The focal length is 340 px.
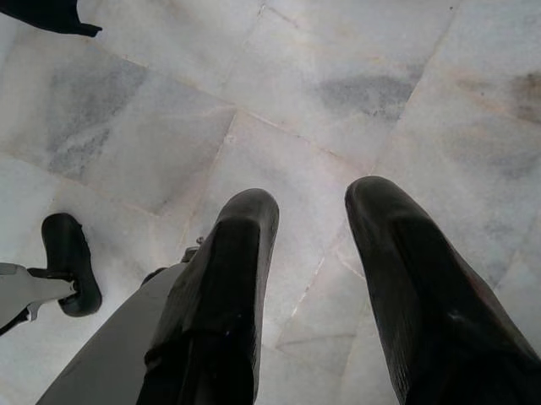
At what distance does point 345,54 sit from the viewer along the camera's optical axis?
0.593 m

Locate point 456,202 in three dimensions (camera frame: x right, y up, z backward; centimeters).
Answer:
(32.7, -0.5, -59.6)

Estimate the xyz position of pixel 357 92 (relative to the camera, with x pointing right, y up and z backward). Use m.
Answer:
(0.152, 0.186, -0.595)

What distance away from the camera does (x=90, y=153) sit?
0.602 meters

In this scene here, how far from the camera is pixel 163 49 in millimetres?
596

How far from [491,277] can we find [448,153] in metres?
0.230

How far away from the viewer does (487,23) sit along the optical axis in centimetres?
59.2

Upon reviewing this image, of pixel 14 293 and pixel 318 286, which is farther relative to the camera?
pixel 318 286

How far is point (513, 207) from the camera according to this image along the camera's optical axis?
0.596 meters

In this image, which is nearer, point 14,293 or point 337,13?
point 14,293

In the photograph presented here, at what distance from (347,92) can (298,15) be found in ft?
0.523

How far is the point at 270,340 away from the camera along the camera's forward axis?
607mm

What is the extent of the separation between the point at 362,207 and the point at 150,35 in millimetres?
630

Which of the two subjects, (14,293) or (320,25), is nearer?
(14,293)

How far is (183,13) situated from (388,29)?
360 mm

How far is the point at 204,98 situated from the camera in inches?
23.58

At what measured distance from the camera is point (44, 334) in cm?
60.3

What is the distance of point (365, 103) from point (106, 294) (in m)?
0.563

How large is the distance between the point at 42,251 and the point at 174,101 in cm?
35.1

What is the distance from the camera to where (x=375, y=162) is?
23.49 inches

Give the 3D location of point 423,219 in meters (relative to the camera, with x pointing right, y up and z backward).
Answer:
(0.032, -0.004, -0.071)
